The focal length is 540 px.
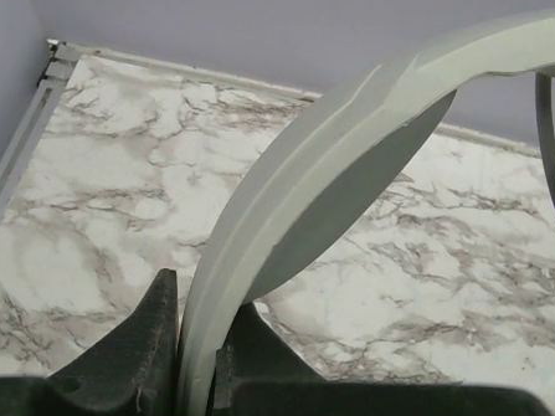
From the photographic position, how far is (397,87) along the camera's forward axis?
0.301ft

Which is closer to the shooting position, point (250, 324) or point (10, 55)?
point (250, 324)

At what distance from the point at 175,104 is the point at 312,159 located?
59.2 centimetres

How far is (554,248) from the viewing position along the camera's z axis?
621mm

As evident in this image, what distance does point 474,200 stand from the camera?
638 mm

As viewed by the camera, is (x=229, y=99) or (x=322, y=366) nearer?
(x=322, y=366)

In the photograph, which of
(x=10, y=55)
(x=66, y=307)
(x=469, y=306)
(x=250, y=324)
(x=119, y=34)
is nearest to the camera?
(x=250, y=324)

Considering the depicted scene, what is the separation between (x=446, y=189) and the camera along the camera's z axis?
641 millimetres

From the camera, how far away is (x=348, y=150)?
0.301 ft

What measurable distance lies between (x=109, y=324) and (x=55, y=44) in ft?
1.32

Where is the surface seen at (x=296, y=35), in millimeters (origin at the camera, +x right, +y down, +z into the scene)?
(19, -194, 609)

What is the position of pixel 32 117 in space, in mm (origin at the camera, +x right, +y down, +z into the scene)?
(-306, -113, 647)

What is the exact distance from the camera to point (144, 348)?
0.09m

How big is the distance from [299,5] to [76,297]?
1.260ft

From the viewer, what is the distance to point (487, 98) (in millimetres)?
637

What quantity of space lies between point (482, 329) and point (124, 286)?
37.4 cm

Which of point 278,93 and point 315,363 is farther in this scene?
point 278,93

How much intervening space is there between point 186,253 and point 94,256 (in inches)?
3.90

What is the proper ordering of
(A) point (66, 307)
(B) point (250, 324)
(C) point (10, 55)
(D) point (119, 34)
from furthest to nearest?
1. (D) point (119, 34)
2. (C) point (10, 55)
3. (A) point (66, 307)
4. (B) point (250, 324)

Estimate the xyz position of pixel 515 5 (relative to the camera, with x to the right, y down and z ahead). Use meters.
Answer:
(0.217, -0.186, 0.513)

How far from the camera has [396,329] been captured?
1.845 feet

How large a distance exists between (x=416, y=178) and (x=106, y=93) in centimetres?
39.0

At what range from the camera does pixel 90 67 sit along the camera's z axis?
670 millimetres
